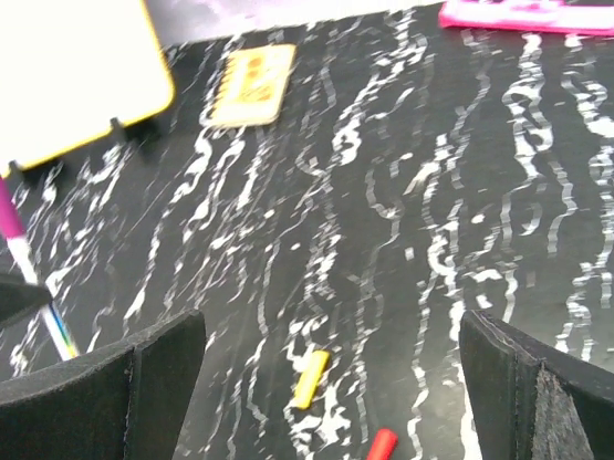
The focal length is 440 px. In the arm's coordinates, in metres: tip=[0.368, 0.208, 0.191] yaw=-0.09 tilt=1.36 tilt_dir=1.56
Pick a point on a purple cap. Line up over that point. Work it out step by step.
Purple cap: at (11, 223)
Where the gripper would land: (426, 400)
Gap right in the picture ≈ -0.207 m
Gap up in the picture ≈ 0.087 m
Picture right, in the arm's axes = (cos(yaw), sin(yaw)) = (cos(-0.09), sin(-0.09)) = (0.996, -0.090)
Picture up, in the arm's axes = (-sin(yaw), cos(yaw)) = (0.090, 0.996)
Move = gap right × picture right + gap up × picture up = -0.207 × (0.996, -0.090) + 0.087 × (0.090, 0.996) = (-0.198, 0.105) m
Goal = tip + move = (0.368, 0.208) + (-0.198, 0.105) = (0.170, 0.313) m
Distance to move = √((-0.198)² + 0.105²) = 0.224 m
Lined up already (within 0.02 m)? 0.224 ≥ 0.02, so no
